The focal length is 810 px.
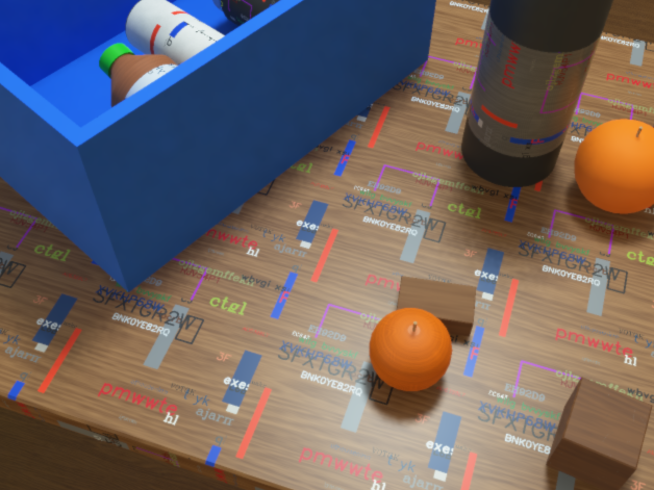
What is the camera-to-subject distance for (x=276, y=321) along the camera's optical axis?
0.63 m

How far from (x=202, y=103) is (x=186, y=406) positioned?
0.22m

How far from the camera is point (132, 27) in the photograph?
2.446ft

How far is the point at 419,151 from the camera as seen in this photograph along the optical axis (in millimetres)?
739

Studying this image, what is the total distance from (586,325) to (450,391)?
0.417ft

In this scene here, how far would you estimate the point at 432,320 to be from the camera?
0.57 meters

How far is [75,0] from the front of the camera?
2.494 ft

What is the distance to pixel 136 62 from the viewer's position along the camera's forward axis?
26.29 inches

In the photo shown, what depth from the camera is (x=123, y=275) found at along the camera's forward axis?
2.063 feet

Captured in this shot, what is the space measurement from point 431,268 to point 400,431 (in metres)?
0.14

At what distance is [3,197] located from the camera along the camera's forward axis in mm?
704

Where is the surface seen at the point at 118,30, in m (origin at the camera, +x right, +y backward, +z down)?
(-0.210, -0.821, -0.216)

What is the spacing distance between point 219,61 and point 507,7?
21.2 centimetres

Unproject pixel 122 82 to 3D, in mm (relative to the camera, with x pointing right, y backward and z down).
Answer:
(-167, -666, -133)

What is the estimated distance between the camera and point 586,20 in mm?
569

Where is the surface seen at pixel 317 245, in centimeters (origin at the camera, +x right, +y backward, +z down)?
(-0.8, -67.7, 0.0)
